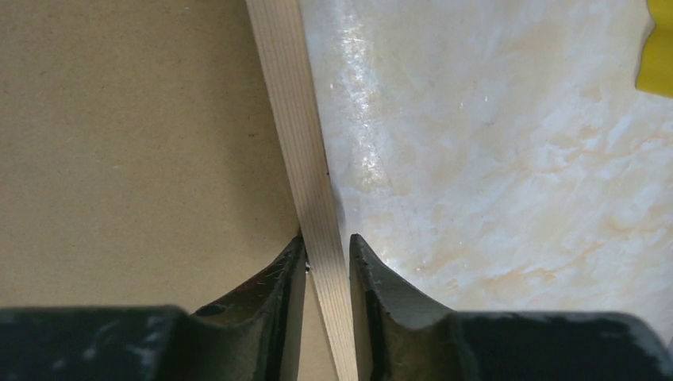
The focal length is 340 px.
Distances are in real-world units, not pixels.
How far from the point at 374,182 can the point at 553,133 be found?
8.5 centimetres

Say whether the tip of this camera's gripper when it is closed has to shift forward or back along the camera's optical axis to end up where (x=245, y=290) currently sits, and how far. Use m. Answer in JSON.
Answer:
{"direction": "back", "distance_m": 0.063}

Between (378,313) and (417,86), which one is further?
(417,86)

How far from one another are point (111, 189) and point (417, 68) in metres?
0.124

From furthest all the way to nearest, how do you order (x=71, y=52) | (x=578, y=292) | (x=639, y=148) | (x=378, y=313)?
1. (x=578, y=292)
2. (x=639, y=148)
3. (x=71, y=52)
4. (x=378, y=313)

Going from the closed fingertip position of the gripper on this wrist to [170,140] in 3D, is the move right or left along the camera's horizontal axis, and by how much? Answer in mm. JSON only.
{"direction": "left", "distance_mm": 56}

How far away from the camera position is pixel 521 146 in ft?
0.509

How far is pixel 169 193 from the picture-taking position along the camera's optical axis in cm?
13.3

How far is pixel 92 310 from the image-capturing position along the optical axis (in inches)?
1.32

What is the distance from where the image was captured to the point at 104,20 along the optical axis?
101 mm

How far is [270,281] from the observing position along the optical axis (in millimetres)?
92

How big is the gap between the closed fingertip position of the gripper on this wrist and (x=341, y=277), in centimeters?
3.2

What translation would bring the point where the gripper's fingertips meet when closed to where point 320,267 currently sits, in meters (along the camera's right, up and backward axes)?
(-0.004, -0.016, -0.016)

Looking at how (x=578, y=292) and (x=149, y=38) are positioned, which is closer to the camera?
(x=149, y=38)

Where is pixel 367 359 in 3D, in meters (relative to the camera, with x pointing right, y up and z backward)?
(0.008, -0.043, -0.089)

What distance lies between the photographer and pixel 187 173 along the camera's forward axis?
0.130 meters

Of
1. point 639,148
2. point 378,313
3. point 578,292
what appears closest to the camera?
point 378,313

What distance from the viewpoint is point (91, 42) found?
0.103 metres

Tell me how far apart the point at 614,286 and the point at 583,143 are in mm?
122

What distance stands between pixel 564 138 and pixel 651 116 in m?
0.044

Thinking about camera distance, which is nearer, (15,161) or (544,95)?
(15,161)

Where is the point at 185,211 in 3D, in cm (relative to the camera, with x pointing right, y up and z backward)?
(-6.1, -0.8, -13.8)

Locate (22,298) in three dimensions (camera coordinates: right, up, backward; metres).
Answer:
(-0.134, -0.045, -0.145)

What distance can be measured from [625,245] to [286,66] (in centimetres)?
22.2

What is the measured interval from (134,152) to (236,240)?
0.173 ft

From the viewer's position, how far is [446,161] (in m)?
0.152

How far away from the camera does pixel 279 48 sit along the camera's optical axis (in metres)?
0.109
